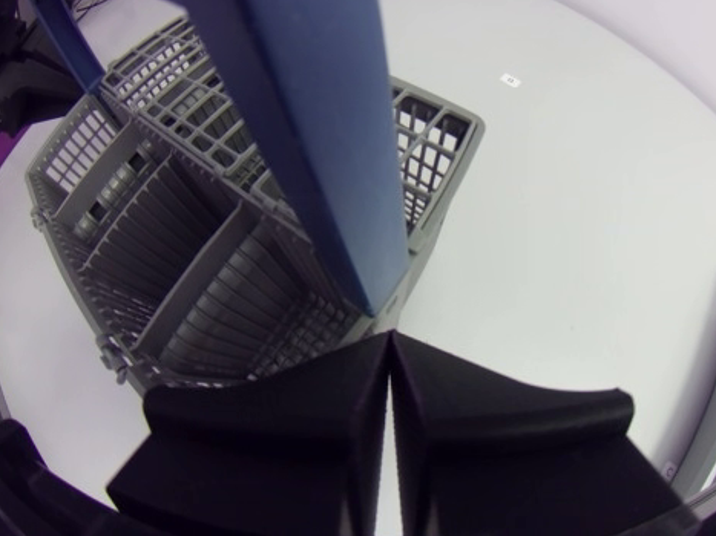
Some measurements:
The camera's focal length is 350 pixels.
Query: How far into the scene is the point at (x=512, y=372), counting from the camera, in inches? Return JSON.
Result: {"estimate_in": 7.6}
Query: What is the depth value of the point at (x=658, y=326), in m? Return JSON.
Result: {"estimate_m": 0.189}
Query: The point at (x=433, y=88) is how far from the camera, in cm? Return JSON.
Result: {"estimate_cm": 27.7}
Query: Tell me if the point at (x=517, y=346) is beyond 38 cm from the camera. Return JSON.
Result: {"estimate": false}
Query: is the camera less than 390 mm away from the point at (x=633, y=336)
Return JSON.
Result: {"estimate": true}
